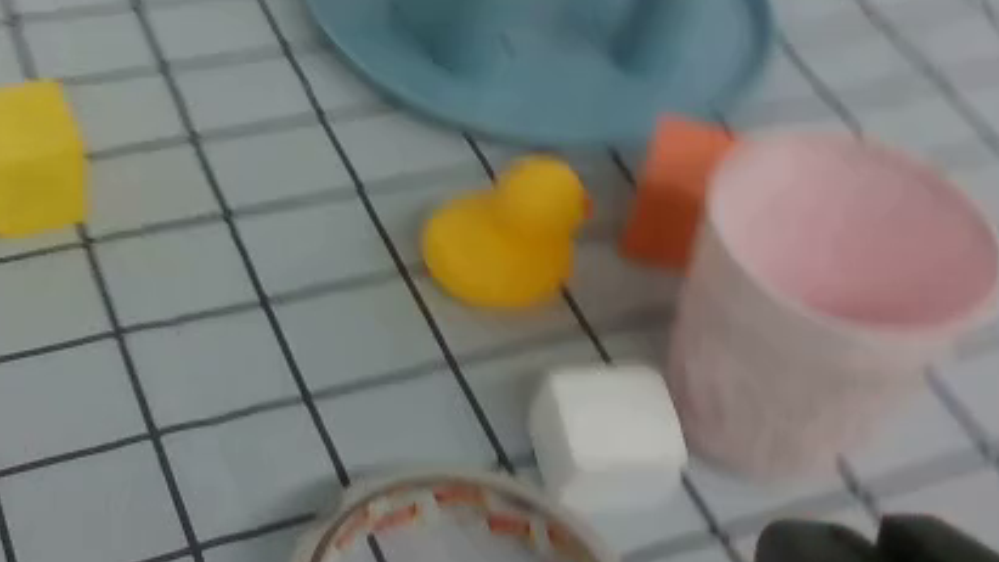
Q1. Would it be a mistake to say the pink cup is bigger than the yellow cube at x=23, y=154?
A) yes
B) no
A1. B)

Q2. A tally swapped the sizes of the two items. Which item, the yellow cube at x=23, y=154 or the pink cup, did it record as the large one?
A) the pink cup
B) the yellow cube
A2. B)

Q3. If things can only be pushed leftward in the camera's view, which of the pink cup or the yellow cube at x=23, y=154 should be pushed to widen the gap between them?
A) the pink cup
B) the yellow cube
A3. B)

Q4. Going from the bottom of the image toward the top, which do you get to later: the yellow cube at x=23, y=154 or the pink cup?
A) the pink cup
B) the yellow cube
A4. B)

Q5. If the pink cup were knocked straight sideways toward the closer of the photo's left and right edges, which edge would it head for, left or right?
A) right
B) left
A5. A)

